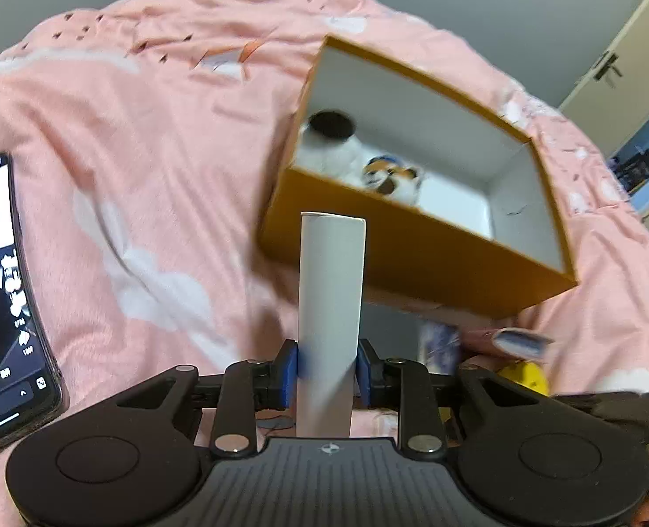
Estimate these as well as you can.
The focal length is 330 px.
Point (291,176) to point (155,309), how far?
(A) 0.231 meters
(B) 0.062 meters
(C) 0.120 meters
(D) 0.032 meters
C
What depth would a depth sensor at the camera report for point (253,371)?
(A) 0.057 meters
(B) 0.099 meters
B
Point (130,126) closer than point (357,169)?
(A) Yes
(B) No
A
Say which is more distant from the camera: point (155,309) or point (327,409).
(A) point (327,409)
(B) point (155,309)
B
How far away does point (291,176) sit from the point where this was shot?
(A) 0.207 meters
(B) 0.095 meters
A
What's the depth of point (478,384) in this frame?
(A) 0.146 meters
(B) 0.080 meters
B
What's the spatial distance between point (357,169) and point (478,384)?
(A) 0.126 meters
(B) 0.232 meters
B
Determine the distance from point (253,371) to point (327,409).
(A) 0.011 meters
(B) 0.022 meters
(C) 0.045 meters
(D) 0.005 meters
C
